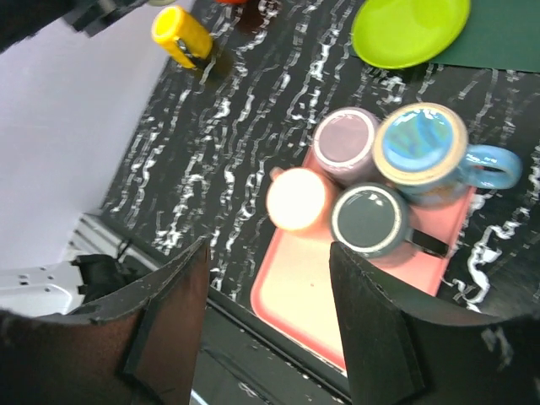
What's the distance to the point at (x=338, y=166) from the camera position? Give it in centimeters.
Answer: Somewhere near 37.4 cm.
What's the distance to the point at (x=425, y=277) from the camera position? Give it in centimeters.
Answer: Somewhere near 37.9 cm.
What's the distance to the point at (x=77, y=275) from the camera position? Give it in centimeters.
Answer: Somewhere near 45.9 cm.
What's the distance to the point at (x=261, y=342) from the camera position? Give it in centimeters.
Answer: Somewhere near 46.6 cm.
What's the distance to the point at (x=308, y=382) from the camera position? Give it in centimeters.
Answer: Somewhere near 41.9 cm.
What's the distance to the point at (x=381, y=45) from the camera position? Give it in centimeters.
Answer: Somewhere near 47.5 cm.
